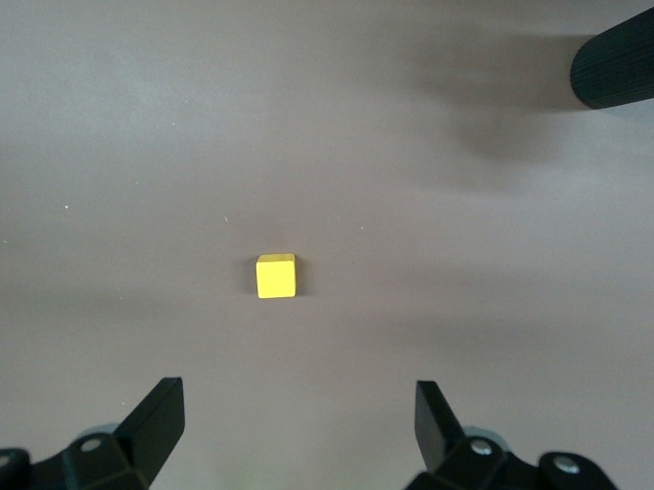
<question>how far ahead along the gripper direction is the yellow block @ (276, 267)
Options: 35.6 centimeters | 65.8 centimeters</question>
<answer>35.6 centimeters</answer>
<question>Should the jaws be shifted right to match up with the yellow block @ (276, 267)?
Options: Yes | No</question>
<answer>No</answer>
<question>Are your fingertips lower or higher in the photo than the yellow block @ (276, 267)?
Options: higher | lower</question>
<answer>lower</answer>
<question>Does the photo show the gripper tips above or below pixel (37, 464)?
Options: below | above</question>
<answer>above</answer>
